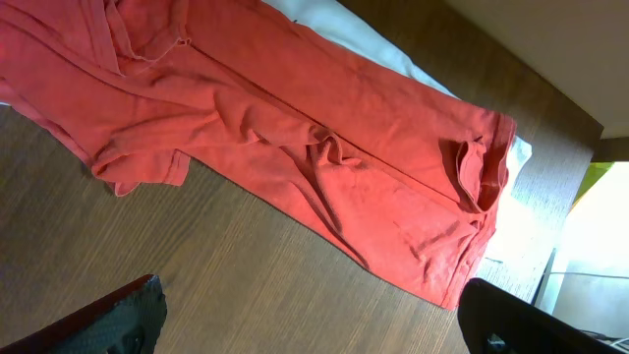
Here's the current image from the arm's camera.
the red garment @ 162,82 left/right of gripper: left
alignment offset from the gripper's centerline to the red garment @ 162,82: left by 12.9 cm, up by 3.1 cm
